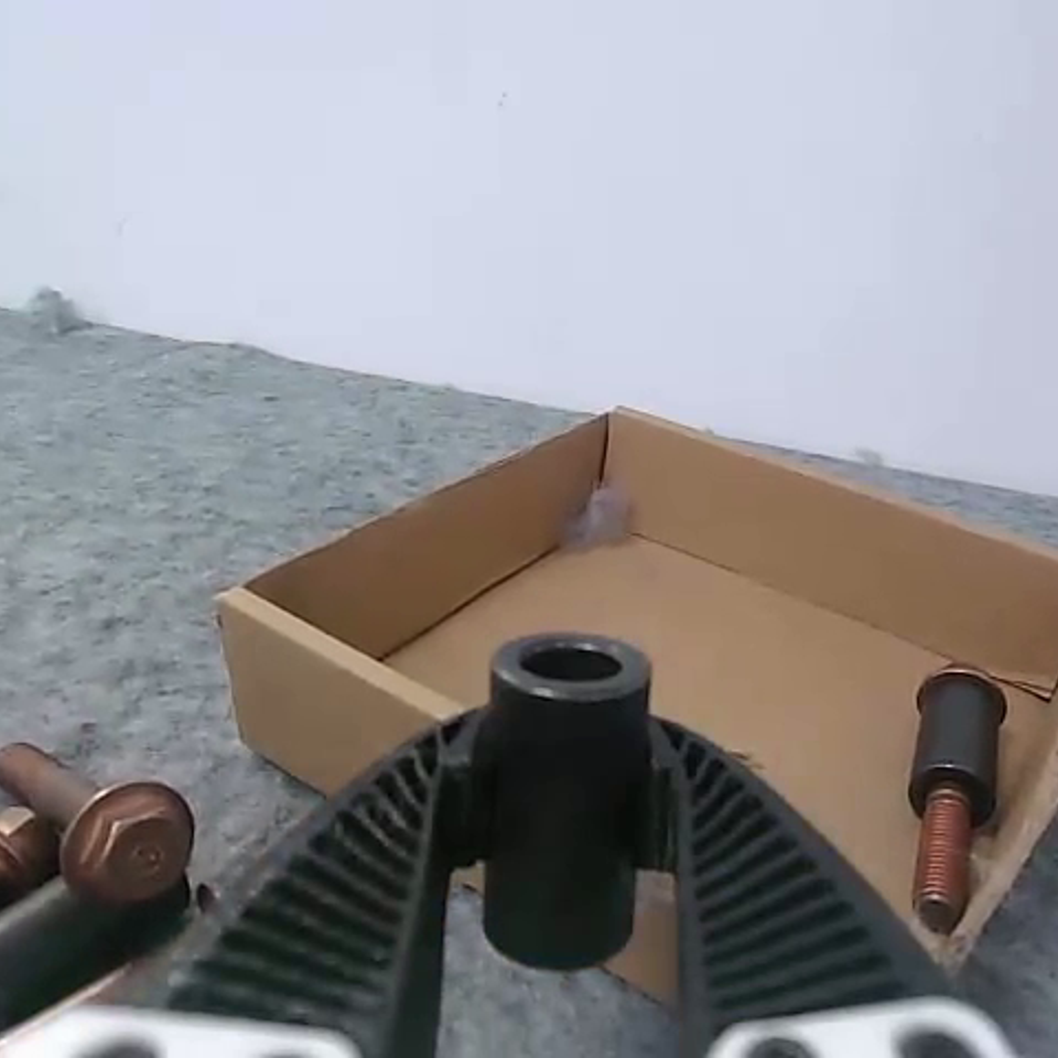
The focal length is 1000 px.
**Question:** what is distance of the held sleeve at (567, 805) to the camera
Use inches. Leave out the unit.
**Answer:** 4.4

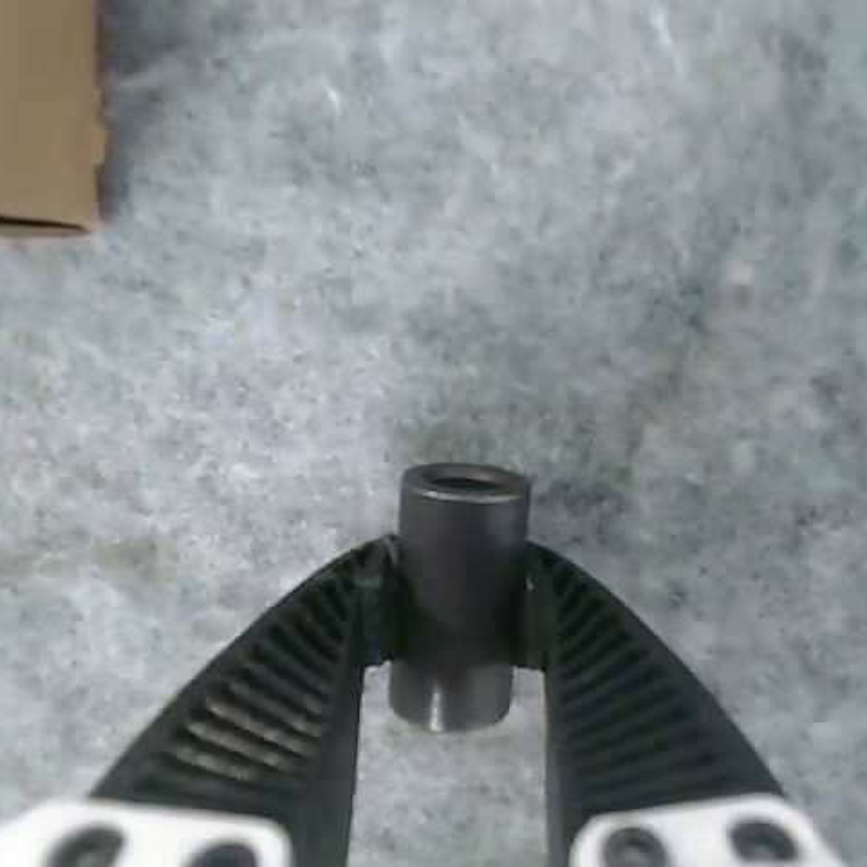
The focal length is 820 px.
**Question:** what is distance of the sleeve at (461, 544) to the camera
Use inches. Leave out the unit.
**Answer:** 4.4

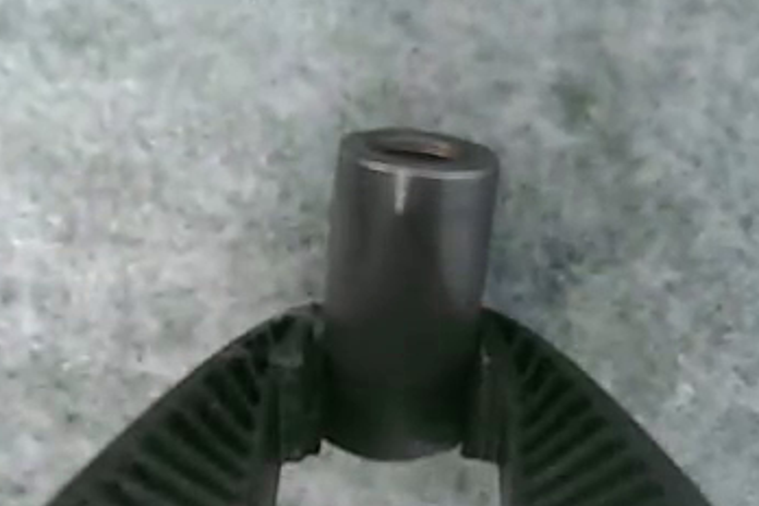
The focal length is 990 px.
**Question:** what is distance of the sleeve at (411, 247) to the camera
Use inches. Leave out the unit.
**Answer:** 4.2

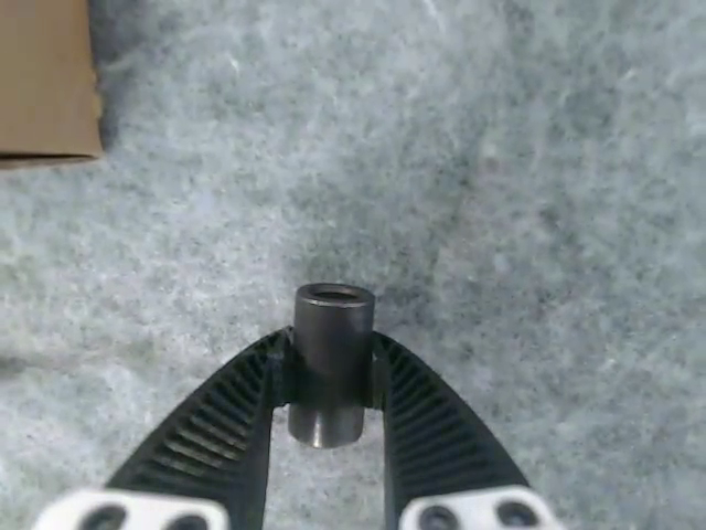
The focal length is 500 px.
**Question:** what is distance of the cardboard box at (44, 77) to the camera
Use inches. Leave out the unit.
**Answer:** 4.2

